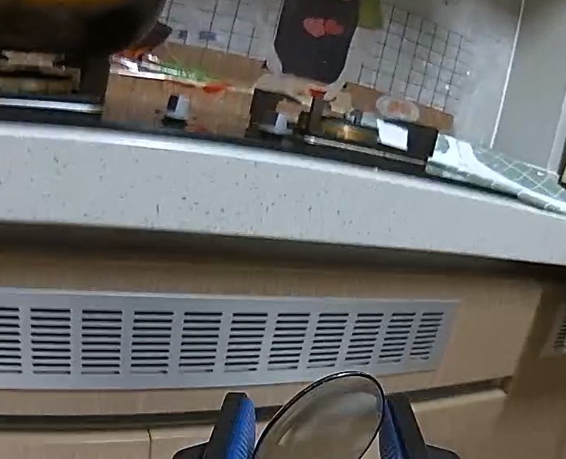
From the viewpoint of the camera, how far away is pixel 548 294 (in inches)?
20.76

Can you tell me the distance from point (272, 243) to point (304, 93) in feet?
2.100

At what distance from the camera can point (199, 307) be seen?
353mm

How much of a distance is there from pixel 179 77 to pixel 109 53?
351mm

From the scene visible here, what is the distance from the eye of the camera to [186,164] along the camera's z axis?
0.963ft

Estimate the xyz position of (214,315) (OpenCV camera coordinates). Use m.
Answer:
(-0.051, 0.063, 0.359)

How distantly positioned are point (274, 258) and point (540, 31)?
41.02 inches

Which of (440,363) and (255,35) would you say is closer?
(440,363)

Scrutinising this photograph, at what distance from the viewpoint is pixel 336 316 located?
0.405 meters

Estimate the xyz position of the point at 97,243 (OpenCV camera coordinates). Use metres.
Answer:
(-0.123, 0.007, 0.310)

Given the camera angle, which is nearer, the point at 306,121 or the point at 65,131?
the point at 65,131

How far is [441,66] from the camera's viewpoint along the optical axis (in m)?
1.031

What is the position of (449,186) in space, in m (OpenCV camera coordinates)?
(0.138, -0.037, 0.393)

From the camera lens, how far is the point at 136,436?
1.217 ft

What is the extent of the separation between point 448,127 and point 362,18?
34.0 centimetres

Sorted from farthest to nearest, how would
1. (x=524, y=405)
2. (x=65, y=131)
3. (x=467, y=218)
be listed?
1. (x=524, y=405)
2. (x=467, y=218)
3. (x=65, y=131)

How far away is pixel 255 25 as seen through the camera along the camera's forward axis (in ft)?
2.813

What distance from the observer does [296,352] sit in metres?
0.399

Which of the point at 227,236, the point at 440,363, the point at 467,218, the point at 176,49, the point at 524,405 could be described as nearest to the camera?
the point at 227,236

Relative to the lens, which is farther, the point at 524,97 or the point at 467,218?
the point at 524,97

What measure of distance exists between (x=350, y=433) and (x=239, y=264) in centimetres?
25.3

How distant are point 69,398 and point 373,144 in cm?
51.2

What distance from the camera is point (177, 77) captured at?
2.734ft
